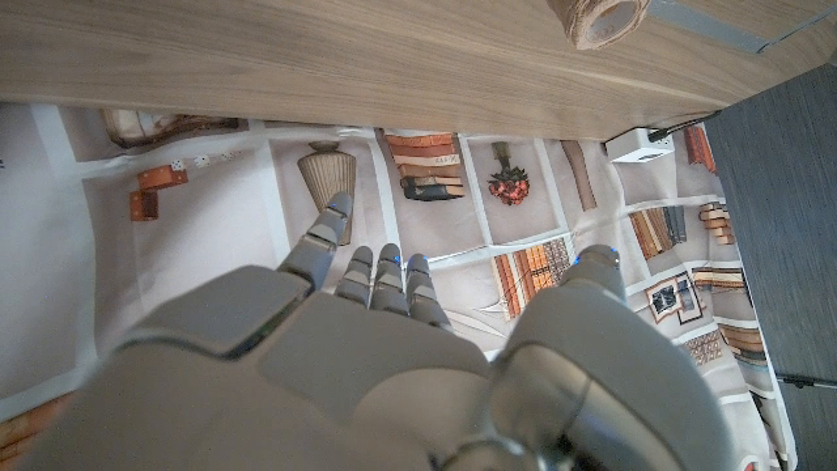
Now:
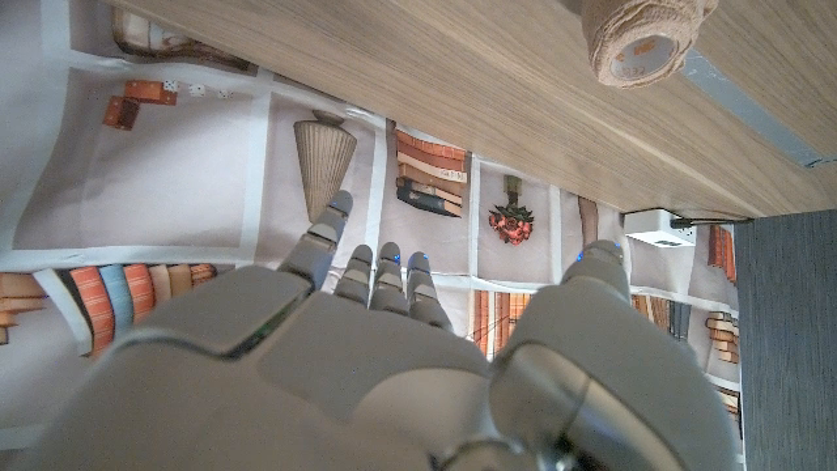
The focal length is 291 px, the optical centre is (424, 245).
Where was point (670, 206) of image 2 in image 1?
[644, 122]
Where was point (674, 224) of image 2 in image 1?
[652, 138]
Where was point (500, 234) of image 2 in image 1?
[502, 199]
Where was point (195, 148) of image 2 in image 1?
[218, 214]
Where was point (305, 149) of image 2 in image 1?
[313, 182]
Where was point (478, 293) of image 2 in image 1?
[498, 259]
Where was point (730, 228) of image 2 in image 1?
[701, 124]
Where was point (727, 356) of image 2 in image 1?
[724, 240]
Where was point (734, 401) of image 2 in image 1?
[738, 276]
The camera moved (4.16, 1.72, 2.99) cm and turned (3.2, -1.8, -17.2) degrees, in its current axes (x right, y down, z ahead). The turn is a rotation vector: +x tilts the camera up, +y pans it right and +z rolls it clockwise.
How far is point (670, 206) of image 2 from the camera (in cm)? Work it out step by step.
In image 1: (644, 122)
Lens distortion: small, but non-square pixels can throw off triangulation
Depth ≈ 56.8 cm
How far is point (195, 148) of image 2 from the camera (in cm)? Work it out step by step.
In image 1: (218, 214)
Lens distortion: small
Without the rotation = (218, 214) rotated by (-3.2, 1.8, 17.2) degrees = (249, 174)
Disparity in x = 249 - 195 = 54 px
Pixels from centre = 249 - 424 = -175 px
Depth = (focal length * move right - pixels from centre * move ahead) / disparity = (291 * 4.16 - (-175) * 2.99) / 54 = (1210.56 - (-523.25)) / 54 = 1733.81 / 54 = 32.1 cm
